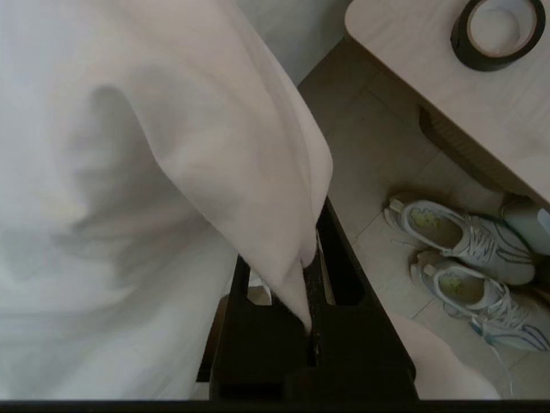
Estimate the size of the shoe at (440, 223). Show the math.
Real size ≈ 35.0 cm
Opposite edges: (390, 199), (534, 268)
Apparent size = sqrt((534 - 390)^2 + (268 - 199)^2) = 160 px
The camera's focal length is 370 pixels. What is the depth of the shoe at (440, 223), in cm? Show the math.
Distance from the camera = focal length * real size / apparent size = 370 * 35.0 / 160 = 80.9 cm
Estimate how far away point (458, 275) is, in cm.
80.5
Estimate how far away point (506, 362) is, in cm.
86.5
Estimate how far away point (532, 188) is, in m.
0.309
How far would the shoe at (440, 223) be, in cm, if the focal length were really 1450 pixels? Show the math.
Distance from the camera = focal length * real size / apparent size = 1450 * 35.0 / 160 = 317.2 cm
